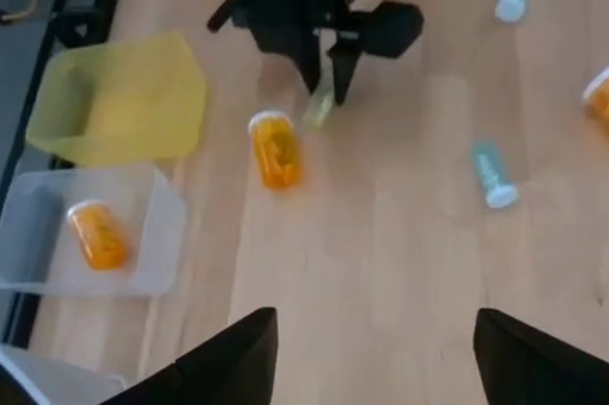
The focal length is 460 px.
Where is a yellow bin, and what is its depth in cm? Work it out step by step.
Pixel: (118, 113)
Endpoints: (32, 114), (205, 90)
Apparent size = √((205 − 32)² + (114 − 90)²) = 175 px
Physical size ≈ 19.9 cm
Depth = focal length × physical size / apparent size = 460 × 19.9 / 175 = 52.3 cm
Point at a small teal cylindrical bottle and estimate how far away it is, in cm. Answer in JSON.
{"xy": [502, 194], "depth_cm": 39.4}
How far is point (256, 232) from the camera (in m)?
0.467
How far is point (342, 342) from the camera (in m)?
0.407
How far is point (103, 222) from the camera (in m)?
0.481
